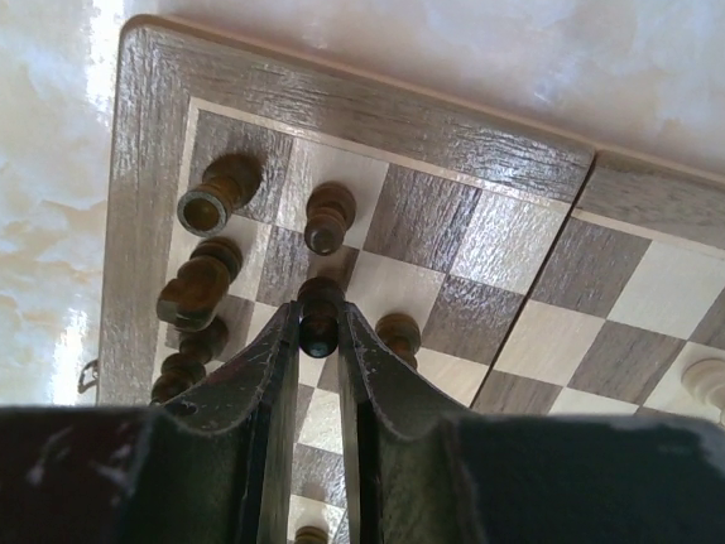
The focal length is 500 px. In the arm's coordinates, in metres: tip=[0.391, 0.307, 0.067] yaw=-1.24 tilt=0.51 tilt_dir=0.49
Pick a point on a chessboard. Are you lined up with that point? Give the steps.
Chessboard: pixel (433, 141)
Where the gripper would land: (319, 312)
Offset right in the image ~ 0.031 m
Offset up in the image ~ 0.048 m
Image right, in the arm's axes = (cos(yaw), sin(yaw)) = (cos(-1.24), sin(-1.24)) = (0.325, -0.946)
Image up, in the arm's axes = (-sin(yaw), cos(yaw)) = (0.946, 0.325)
Move = offset right * image right + offset up * image up = 0.031 * (0.325, -0.946) + 0.048 * (0.946, 0.325) = (0.055, -0.014) m
New position = tip + move = (0.391, 0.307) + (0.055, -0.014) = (0.446, 0.293) m
Length of the move = sqrt(0.055**2 + (-0.014)**2) = 0.057 m
Lined up (within 0.02 m)? 0.057 >= 0.02, so no
